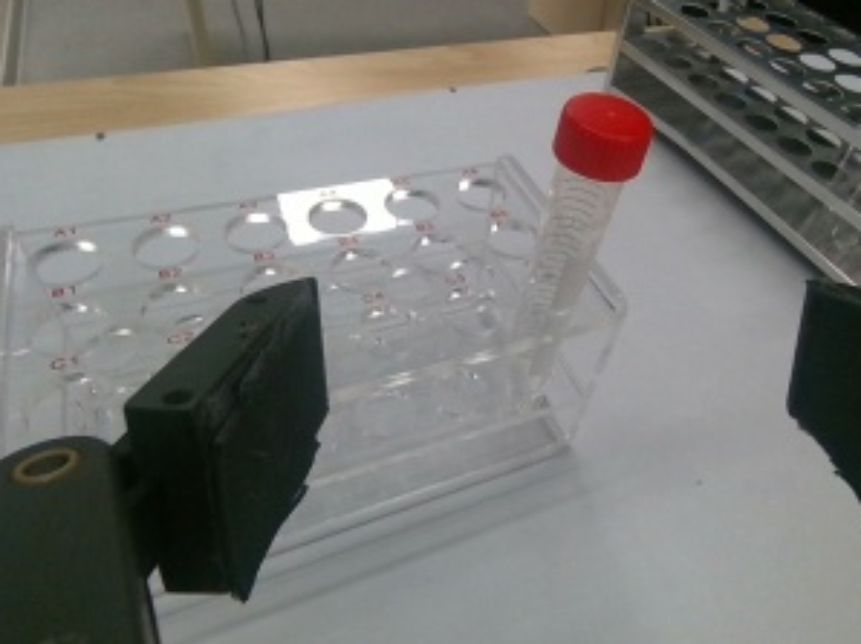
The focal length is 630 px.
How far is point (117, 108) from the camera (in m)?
0.373
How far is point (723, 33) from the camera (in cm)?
34.0
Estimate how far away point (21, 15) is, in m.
1.814
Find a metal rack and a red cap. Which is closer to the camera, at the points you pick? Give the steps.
Metal rack: at (775, 90), depth ≈ 30.2 cm
Red cap: at (602, 140), depth ≈ 13.3 cm
Compare the depths: 13.3 < 30.2
Closer: red cap
